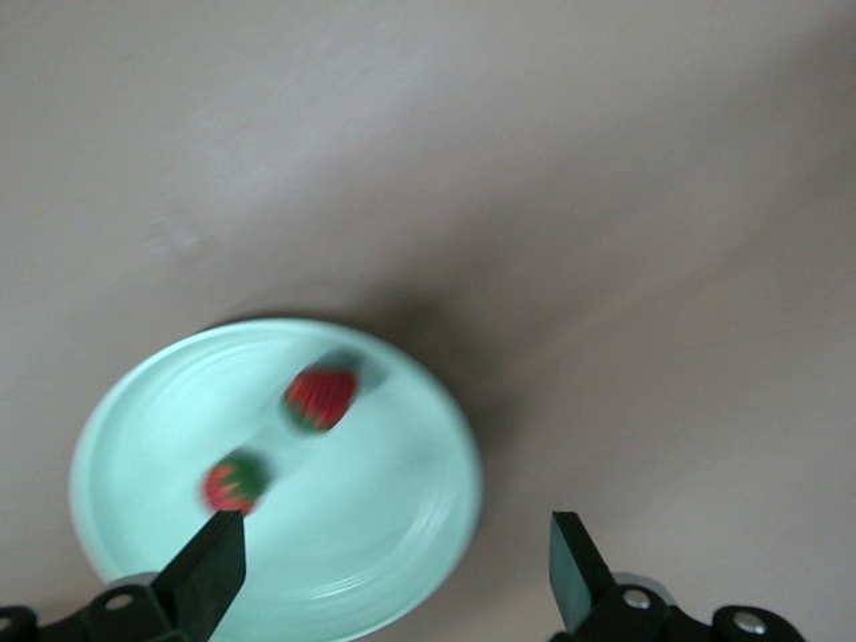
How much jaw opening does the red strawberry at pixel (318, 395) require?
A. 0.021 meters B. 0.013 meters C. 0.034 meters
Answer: C.
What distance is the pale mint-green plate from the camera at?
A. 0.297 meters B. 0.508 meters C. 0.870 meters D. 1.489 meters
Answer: A.
